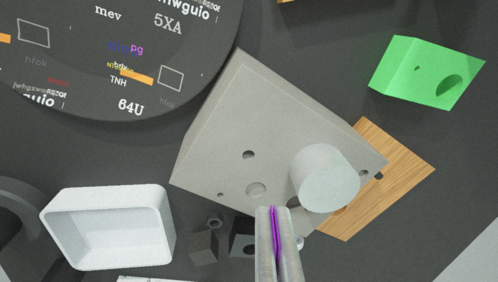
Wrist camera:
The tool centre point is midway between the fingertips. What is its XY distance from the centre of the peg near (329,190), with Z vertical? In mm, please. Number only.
47
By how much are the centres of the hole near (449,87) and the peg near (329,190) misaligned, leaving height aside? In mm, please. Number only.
141
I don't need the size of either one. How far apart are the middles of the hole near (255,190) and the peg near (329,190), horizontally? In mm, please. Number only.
50
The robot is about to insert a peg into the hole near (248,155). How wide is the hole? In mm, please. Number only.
9
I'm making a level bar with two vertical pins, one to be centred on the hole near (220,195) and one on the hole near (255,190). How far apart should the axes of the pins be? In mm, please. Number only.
28
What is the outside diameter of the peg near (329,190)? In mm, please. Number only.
42
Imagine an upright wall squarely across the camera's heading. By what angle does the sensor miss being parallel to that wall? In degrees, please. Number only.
60
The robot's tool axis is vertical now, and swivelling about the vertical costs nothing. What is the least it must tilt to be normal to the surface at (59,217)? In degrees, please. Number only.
90
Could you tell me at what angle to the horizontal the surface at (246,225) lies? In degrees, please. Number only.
90
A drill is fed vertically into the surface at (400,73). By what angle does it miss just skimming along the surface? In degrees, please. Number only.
90
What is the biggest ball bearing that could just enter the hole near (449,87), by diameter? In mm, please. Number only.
24
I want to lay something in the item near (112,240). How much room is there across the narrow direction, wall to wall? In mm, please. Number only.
100
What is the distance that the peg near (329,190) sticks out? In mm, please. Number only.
26
